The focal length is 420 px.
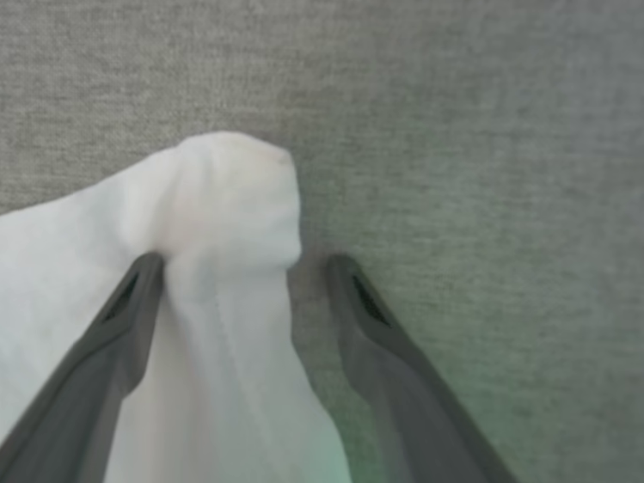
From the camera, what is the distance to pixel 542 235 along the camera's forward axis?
103 millimetres

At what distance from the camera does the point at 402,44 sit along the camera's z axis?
0.319ft

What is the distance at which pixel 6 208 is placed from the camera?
95 mm

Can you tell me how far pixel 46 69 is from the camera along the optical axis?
0.308 ft

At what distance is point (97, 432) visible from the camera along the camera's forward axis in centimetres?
6.1

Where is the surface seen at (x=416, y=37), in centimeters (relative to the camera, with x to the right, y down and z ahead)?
(2.0, -4.5, 9.8)

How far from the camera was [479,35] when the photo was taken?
0.324ft

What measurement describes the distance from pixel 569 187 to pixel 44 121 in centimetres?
12.6

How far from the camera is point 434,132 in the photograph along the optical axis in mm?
101

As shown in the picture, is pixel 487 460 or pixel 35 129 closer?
pixel 487 460

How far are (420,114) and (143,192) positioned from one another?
0.217 ft

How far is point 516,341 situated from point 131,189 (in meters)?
0.096

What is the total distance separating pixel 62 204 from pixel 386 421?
0.287 ft

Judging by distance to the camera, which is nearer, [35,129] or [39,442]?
[39,442]

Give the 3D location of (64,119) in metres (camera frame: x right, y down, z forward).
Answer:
(-0.064, -0.031, 0.096)

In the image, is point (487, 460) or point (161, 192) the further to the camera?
point (161, 192)

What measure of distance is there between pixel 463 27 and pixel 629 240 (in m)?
0.059

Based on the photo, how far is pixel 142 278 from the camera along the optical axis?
0.285ft

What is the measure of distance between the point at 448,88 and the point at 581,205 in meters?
0.039

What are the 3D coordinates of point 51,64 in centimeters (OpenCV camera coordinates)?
(-6.7, -4.5, 9.4)

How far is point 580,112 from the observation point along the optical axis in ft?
0.334
